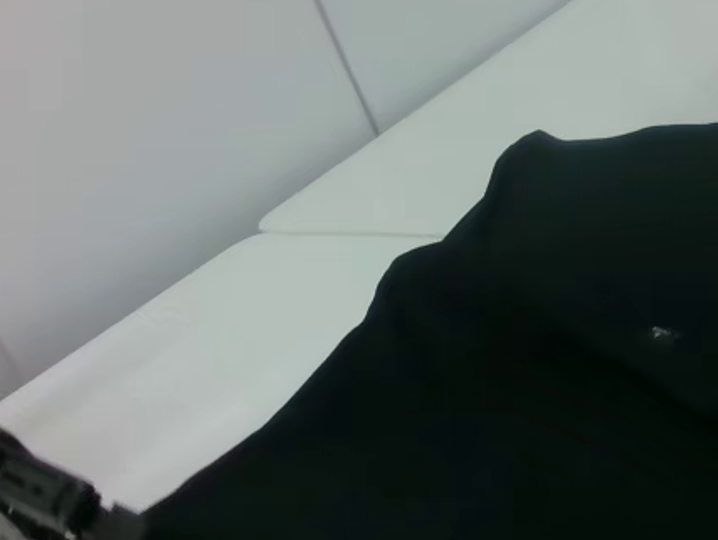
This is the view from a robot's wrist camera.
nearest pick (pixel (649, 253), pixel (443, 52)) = pixel (649, 253)
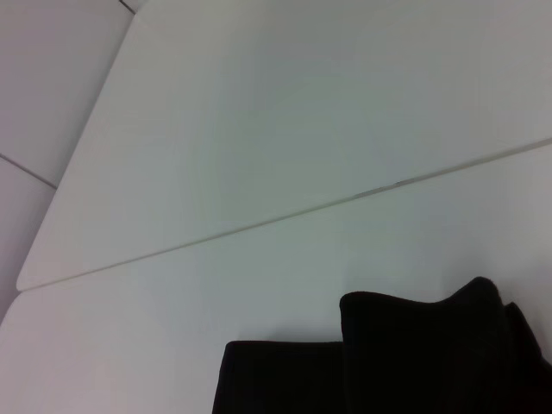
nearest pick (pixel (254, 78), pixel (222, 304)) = pixel (222, 304)
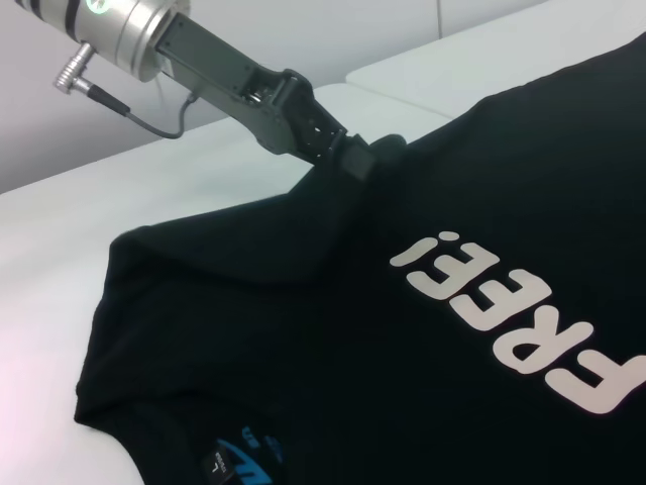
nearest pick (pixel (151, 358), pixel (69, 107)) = pixel (151, 358)
